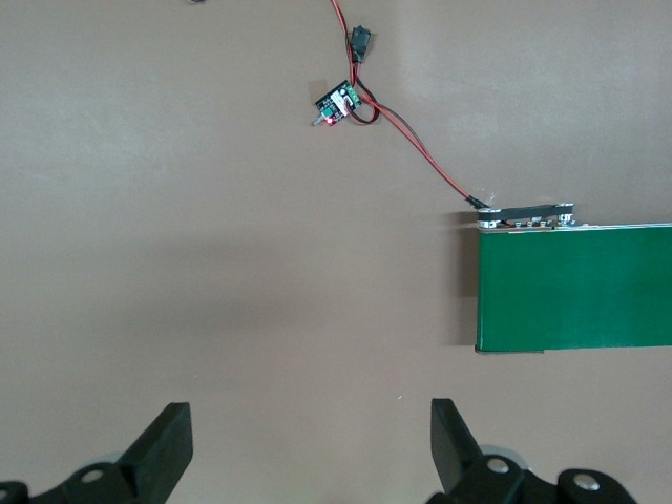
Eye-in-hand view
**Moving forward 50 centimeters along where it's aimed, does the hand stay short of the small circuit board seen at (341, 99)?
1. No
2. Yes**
1

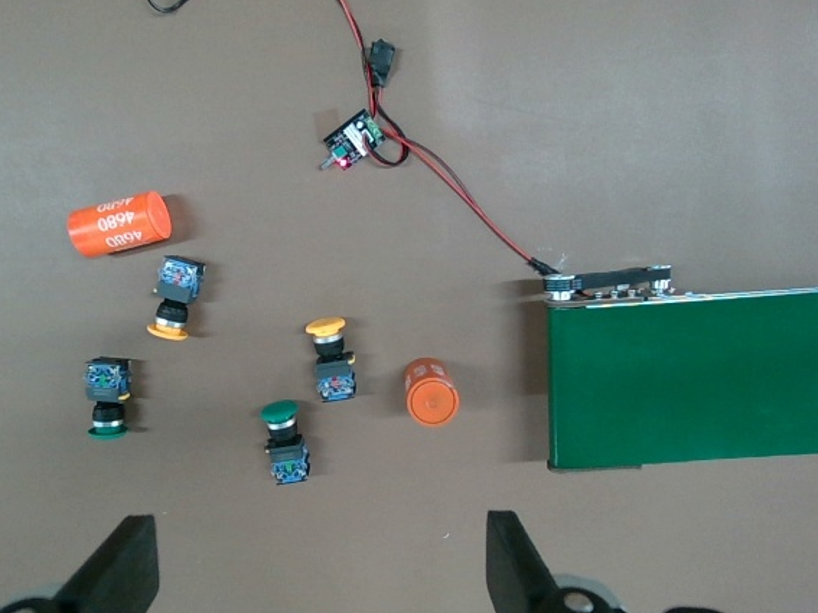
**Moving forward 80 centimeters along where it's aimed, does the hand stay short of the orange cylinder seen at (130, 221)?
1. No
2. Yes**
1

